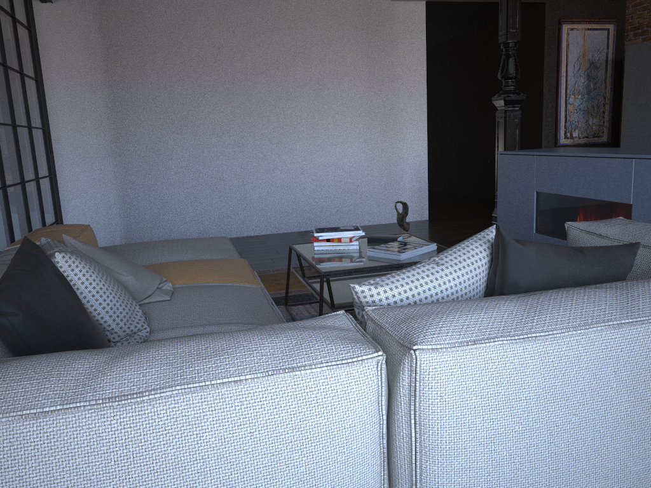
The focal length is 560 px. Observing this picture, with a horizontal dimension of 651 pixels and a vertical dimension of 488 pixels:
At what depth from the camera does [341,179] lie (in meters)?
6.28

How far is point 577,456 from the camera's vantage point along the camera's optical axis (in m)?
1.07

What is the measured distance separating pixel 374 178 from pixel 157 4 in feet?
9.34

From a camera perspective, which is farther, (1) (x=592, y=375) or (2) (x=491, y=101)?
(2) (x=491, y=101)

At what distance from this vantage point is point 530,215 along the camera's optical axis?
403 cm

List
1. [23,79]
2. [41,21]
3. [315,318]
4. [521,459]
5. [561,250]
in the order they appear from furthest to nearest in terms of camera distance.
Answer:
[41,21] > [23,79] > [561,250] > [315,318] > [521,459]

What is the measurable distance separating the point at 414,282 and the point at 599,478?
1.76 feet

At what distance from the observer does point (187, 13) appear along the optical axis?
5.58 m

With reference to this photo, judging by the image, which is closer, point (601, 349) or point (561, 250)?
point (601, 349)

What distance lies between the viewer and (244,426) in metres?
0.92

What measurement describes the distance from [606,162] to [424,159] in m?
3.31

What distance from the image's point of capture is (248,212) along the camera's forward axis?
6.08 meters

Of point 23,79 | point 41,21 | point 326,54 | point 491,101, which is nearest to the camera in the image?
point 23,79

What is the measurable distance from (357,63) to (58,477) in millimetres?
5793

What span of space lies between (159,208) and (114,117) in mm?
997

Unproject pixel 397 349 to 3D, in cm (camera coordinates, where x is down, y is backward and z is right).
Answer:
(19, -106, 13)

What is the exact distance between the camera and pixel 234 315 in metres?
2.04

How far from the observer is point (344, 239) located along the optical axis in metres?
3.05

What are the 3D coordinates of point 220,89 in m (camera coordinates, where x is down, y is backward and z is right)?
(-1.62, -5.79, -1.07)

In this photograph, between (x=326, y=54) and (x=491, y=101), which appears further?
(x=491, y=101)

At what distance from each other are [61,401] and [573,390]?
904 mm

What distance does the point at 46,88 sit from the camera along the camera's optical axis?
538 centimetres

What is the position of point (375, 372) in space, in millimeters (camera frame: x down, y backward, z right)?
(219, -987, 87)
